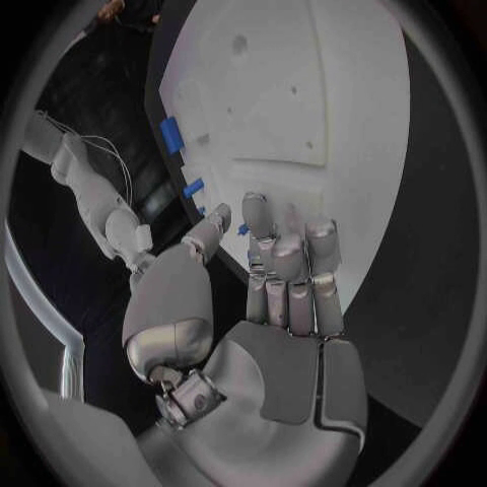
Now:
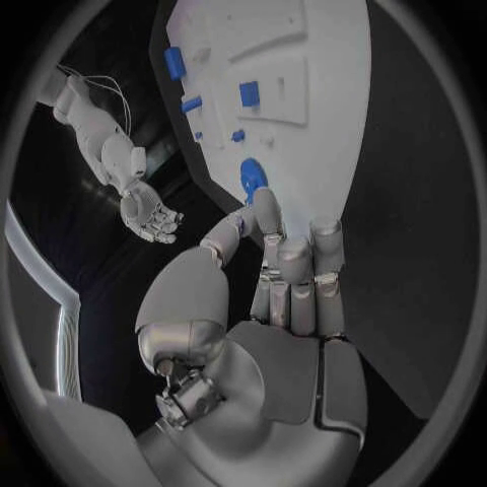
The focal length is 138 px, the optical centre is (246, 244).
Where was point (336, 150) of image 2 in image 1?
[343, 270]
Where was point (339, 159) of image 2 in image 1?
[345, 277]
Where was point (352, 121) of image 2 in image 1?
[362, 252]
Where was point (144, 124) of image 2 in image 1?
[144, 172]
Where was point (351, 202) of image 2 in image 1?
[354, 303]
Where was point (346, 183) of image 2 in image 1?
[350, 293]
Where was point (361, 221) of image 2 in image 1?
[362, 316]
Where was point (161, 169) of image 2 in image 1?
[163, 215]
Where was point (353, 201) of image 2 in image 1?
[356, 303]
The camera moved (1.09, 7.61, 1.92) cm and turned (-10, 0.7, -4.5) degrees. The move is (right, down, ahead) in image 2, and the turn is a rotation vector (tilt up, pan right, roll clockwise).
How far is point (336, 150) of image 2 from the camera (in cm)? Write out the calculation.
Same point in image 1: (343, 270)
Lens distortion: too large to triangulate
Depth by eye ≈ 10.0 cm
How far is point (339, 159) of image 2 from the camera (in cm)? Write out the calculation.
Same point in image 1: (345, 277)
Lens distortion: too large to triangulate
Depth by eye ≈ 10.2 cm
